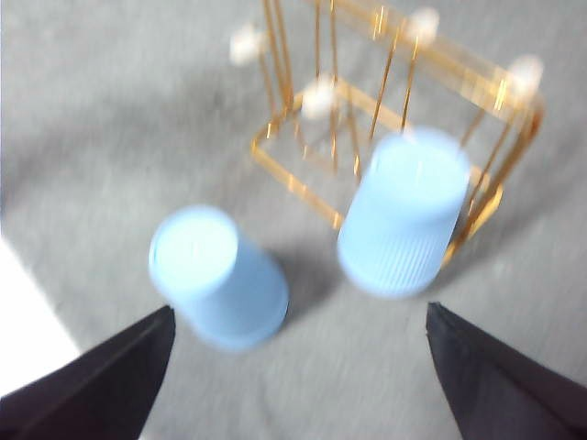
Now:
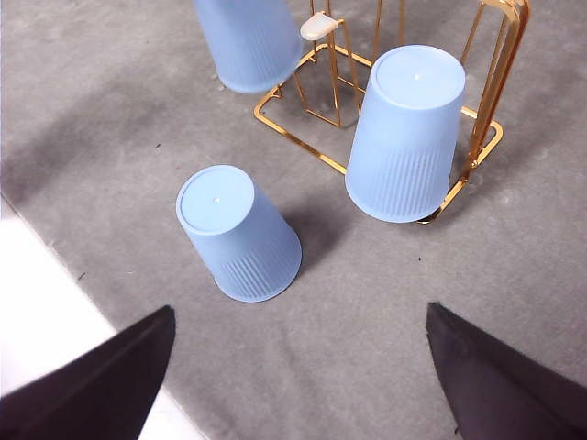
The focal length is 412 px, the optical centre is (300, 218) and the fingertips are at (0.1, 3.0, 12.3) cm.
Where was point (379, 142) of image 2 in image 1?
[374, 226]
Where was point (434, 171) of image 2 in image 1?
[429, 255]
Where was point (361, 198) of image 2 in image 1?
[354, 262]
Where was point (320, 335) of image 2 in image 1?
[300, 395]
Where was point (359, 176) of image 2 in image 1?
[352, 244]
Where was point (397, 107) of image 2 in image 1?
[395, 202]
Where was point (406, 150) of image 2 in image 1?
[403, 236]
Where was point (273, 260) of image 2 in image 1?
[256, 310]
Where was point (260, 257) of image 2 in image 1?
[241, 307]
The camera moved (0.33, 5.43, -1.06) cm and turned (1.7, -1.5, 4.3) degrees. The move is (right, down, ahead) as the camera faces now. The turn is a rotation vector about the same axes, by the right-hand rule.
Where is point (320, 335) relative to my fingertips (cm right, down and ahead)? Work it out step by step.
In image 1: (300, 395)
Lens distortion: small
With the camera's turn undone = (300, 395) rotated by (-1.7, 1.5, -4.3) degrees = (325, 409)
Disparity in y = 409 - 335 = 74 px
Pixels from centre = 409 - 218 = 191 px
Depth = (focal length * move down - pixels from centre * move ahead) / disparity = (412 * 5.43 - 191 * (-1.06)) / 74 = (2237.16 - (-202.46)) / 74 = 2439.62 / 74 = 33.0 cm
Right of the camera = (x - centre x) * depth / focal length = (320 - 300) * 33.0 / 412 = 1.6 cm
Down from the camera = (y - centre y) * depth / focal length = (335 - 218) * 33.0 / 412 = 9.4 cm
From the fingertips = (right, down, depth) - fingertips = (1.6, 9.4, 33.0) - (0.1, 3.0, 12.3) = (1.5, 6.4, 20.7) cm
Between the fingers? no
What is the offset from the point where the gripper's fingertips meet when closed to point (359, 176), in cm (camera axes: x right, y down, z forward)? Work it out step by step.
In image 1: (352, 244)
Lens distortion: small
With the camera's turn undone = (352, 244) rotated by (-1.7, 1.5, -4.3) degrees = (365, 252)
Disparity in y = 252 - 176 = 76 px
Pixels from centre = 252 - 218 = 34 px
Depth = (focal length * move down - pixels from centre * move ahead) / disparity = (412 * 5.43 - 34 * (-1.06)) / 76 = (2237.16 - (-36.04)) / 76 = 2273.2 / 76 = 29.9 cm
Right of the camera = (x - centre x) * depth / focal length = (359 - 300) * 29.9 / 412 = 4.3 cm
Down from the camera = (y - centre y) * depth / focal length = (176 - 218) * 29.9 / 412 = -3.0 cm
From the fingertips = (right, down, depth) - fingertips = (4.3, -3.0, 29.9) - (0.1, 3.0, 12.3) = (4.2, -6.0, 17.6) cm
Between the fingers? no
